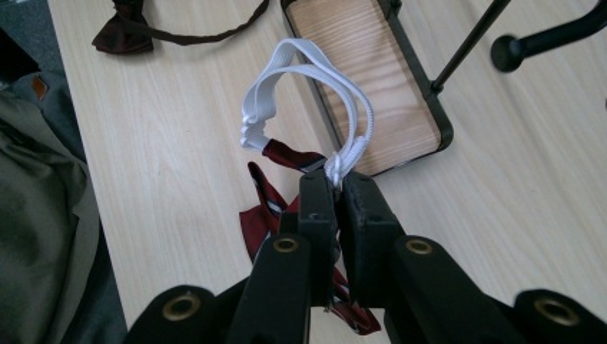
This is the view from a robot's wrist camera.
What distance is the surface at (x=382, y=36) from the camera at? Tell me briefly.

Around 0.305 m.

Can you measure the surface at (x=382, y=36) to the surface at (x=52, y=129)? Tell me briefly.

It comes to 0.377 m.

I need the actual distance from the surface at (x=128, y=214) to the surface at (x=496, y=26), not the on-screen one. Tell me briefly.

About 0.410 m.

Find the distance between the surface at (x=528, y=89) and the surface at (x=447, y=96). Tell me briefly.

Around 0.082 m.

